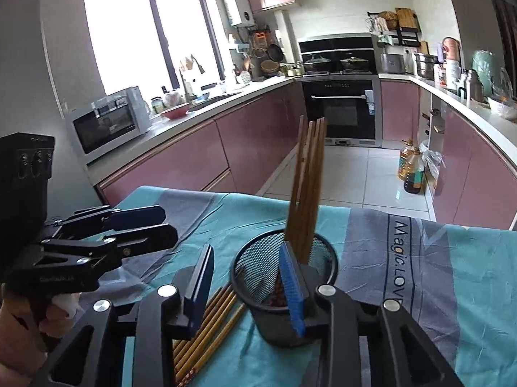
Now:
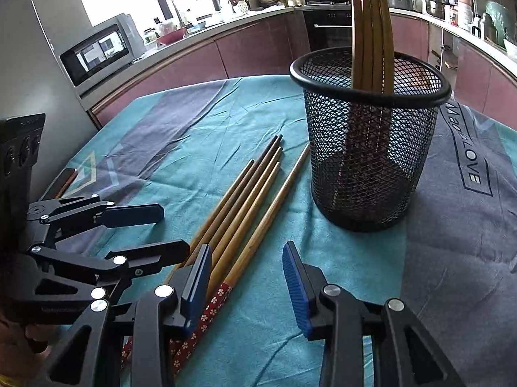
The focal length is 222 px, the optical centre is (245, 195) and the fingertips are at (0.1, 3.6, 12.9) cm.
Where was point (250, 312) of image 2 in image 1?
[208, 384]
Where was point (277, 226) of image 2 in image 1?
[229, 337]
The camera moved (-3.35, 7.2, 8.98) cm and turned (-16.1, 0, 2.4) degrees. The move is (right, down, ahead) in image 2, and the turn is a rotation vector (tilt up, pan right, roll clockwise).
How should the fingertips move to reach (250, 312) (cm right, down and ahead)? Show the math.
Same point in image 1: (208, 384)
Lens distortion: too large to triangulate
Depth by eye ≈ 11.7 cm
Right of the camera ≈ 0.3 cm
Down from the camera ≈ 6.9 cm
From the fingertips = (right, down, depth) − fingertips = (0.3, 6.9, 11.7) − (0.1, 3.6, 12.9) = (0.2, 3.3, -1.2) cm
Would closing now pinch that exact spot? no
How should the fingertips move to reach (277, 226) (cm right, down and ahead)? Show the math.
Same point in image 1: (229, 337)
Lens distortion: large, but it mostly cancels out here
Corrected for the turn = (229, 337) rotated by (16.1, 0, -2.4) degrees = (235, 261)
Parallax in x = 235 − 277 = -42 px
Pixels from centre = 235 − 245 = -10 px
Depth = (focal length × move right − pixels from centre × move ahead) / parallax = (222 × (-3.35) − (-10) × 8.98) / (-42) = (-743.7 − (-89.8)) / (-42) = -653.9 / (-42) = 15.6 cm
Right of the camera = (x − centre x) × depth / focal length = (277 − 245) × 15.6 / 222 = 2.2 cm
Down from the camera = (y − centre y) × depth / focal length = (226 − 195) × 15.6 / 222 = 2.2 cm
From the fingertips = (right, down, depth) − fingertips = (2.2, 2.2, 15.6) − (0.1, 3.6, 12.9) = (2.1, -1.4, 2.7) cm
Would closing now pinch that exact spot? no
